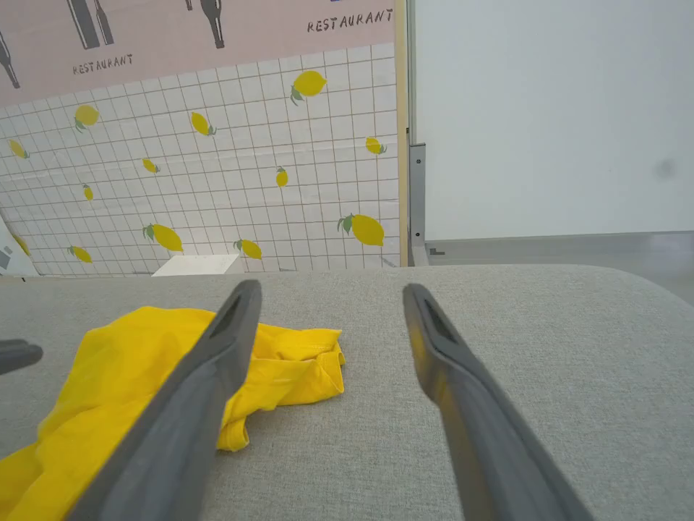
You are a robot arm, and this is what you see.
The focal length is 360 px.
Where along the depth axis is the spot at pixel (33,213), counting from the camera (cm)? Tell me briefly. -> 103.6 cm.
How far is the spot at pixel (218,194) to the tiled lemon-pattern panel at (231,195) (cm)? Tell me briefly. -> Close to 3.7 cm.
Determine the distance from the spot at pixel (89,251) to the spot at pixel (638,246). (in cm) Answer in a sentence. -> My estimate is 169.1 cm.
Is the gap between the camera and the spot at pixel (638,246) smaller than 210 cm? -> Yes
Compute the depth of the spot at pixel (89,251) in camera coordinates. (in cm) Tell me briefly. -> Somewhere near 108.7 cm.
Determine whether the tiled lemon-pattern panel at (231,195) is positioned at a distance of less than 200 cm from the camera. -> Yes
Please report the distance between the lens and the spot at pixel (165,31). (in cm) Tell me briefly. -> 75.7 cm from the camera.
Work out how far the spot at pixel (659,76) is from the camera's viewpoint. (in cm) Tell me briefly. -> Estimated at 87.9 cm.
